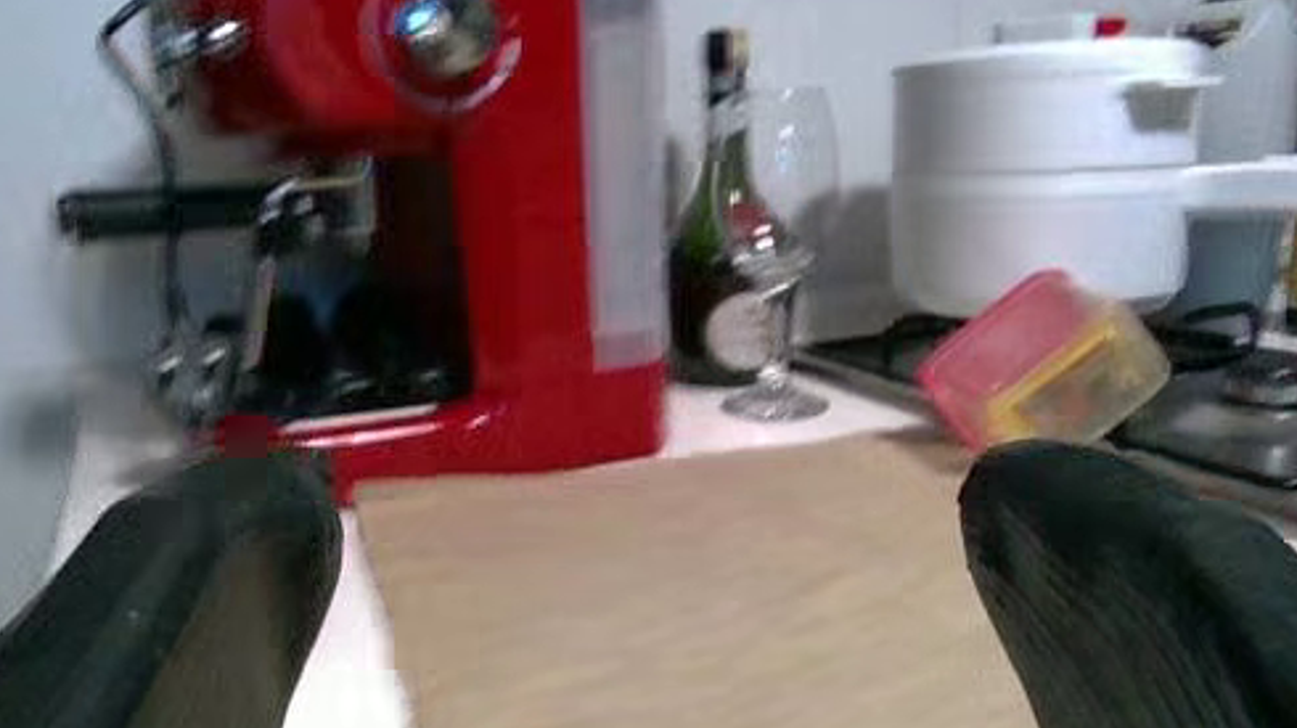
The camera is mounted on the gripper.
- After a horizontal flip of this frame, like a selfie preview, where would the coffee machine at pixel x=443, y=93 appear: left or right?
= right
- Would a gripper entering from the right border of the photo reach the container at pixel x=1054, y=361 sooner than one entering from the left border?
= yes
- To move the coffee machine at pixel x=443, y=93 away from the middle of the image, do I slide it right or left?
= left
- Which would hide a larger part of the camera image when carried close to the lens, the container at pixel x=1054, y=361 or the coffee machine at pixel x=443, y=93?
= the coffee machine
